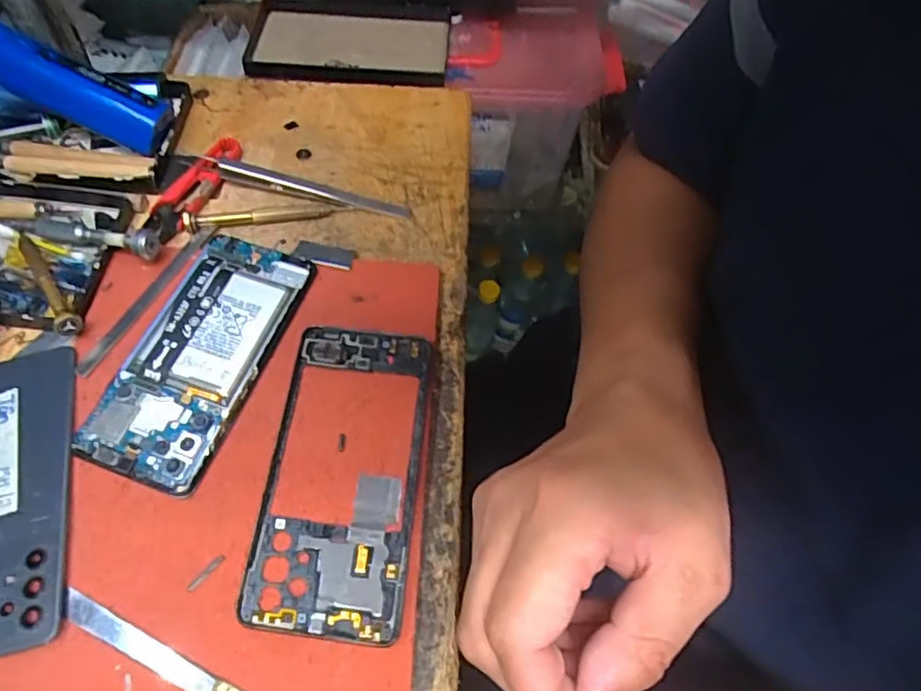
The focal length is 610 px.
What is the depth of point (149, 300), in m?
0.36
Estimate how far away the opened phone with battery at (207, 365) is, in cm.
33.6
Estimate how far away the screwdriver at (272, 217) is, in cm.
40.1
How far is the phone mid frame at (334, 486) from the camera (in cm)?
30.5
